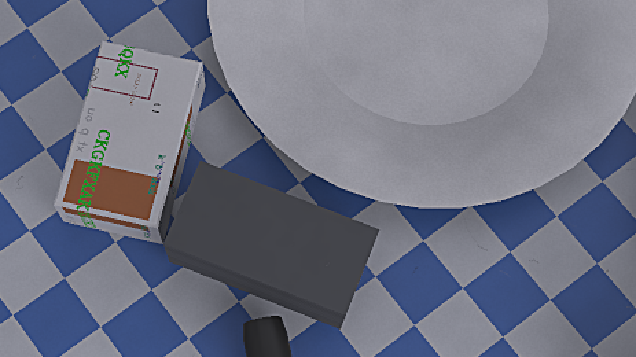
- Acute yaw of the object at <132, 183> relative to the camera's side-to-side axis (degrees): 78
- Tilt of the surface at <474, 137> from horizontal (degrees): 25
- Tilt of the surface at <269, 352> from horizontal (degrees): 1
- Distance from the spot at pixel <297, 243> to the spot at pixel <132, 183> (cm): 6
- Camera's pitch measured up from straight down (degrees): 20
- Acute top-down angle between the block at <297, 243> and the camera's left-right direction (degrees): 21
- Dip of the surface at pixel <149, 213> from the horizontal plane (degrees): 0
